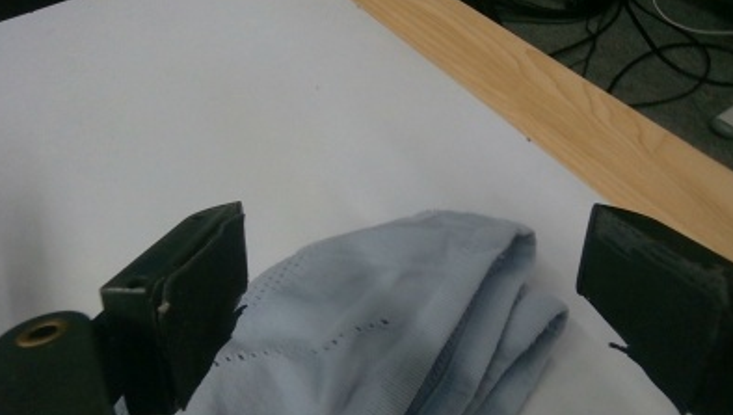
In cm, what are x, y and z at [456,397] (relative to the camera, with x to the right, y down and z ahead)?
(3.6, 7.6, 16.2)

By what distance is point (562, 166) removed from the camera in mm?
243

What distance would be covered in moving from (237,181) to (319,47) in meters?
0.141

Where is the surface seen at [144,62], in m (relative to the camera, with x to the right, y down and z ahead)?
(-0.184, -0.121, 0.334)

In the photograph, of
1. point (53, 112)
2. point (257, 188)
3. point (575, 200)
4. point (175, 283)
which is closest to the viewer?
point (175, 283)

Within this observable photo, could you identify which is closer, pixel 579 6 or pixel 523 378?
pixel 523 378

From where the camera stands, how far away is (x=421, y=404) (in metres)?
0.164

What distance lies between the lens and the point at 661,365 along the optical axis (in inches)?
2.75

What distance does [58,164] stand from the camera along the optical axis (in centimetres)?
27.6

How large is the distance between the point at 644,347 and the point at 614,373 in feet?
0.431

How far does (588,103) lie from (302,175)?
0.717 ft

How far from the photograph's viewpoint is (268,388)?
0.163 meters

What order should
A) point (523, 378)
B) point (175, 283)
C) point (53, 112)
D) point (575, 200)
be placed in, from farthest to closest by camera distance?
1. point (53, 112)
2. point (575, 200)
3. point (523, 378)
4. point (175, 283)

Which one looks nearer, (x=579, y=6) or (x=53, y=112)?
(x=53, y=112)

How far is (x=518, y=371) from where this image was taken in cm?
17.0

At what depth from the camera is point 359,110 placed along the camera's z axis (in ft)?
0.929

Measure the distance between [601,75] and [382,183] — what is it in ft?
4.034

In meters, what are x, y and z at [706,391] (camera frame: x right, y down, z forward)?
(0.052, 0.028, 0.062)

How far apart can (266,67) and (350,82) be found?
0.234ft

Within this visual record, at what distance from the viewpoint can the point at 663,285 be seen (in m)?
0.070

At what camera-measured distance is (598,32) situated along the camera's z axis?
129.7 cm

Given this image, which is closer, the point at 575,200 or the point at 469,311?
the point at 469,311

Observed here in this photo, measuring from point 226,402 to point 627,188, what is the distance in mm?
256
